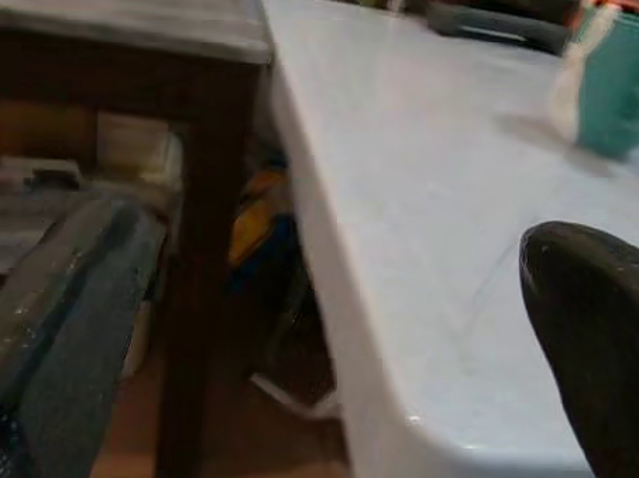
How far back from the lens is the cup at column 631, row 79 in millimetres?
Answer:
382 millimetres.
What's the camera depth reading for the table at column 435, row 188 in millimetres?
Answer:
327 millimetres.
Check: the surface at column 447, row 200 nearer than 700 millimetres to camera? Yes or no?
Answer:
Yes.
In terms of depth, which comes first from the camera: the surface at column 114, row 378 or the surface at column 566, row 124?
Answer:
The surface at column 114, row 378.
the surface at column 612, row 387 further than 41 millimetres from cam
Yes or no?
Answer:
Yes.
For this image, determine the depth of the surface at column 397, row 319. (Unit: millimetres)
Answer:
219 millimetres.
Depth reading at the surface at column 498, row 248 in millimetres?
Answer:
280 millimetres.
